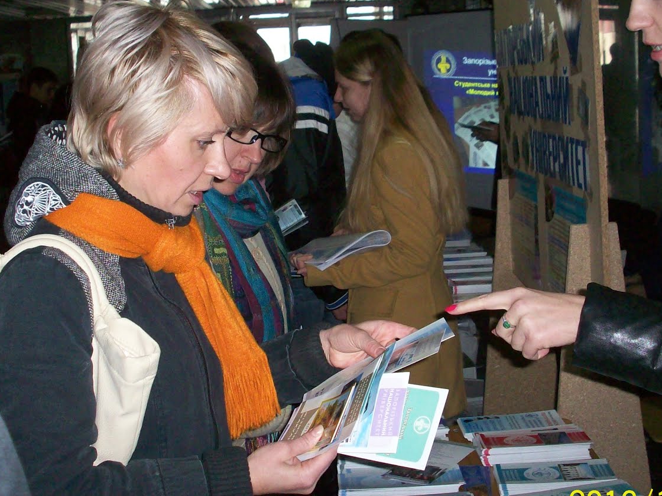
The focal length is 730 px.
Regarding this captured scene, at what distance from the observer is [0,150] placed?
9678 mm

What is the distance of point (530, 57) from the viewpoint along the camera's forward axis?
2.43m

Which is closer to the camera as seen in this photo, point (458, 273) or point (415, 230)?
point (415, 230)

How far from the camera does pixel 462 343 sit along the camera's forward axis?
400cm

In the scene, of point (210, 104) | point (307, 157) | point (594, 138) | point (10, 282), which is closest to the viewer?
point (10, 282)

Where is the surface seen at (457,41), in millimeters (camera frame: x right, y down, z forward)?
(1153, -1894, 6618)

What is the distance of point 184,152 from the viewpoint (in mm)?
1340

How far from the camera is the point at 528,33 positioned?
2.41 meters

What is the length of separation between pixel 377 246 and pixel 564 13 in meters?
1.04

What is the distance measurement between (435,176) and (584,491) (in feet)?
4.49

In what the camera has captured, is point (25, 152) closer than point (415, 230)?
No

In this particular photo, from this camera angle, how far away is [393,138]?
112 inches

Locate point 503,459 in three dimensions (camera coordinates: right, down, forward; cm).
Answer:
(45, 55, 192)

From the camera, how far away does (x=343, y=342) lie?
1694mm

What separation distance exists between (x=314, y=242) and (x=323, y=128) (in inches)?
31.7

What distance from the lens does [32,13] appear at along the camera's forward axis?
480 inches

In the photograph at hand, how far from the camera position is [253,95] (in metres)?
1.45

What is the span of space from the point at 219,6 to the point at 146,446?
1258cm

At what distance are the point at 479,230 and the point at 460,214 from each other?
131 inches

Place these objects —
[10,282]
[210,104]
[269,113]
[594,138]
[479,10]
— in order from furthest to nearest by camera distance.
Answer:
[479,10]
[269,113]
[594,138]
[210,104]
[10,282]

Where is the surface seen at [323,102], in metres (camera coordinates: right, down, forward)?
(-0.04, -0.72, 3.58)

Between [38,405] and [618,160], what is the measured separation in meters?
5.56

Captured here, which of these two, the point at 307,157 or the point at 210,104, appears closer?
the point at 210,104
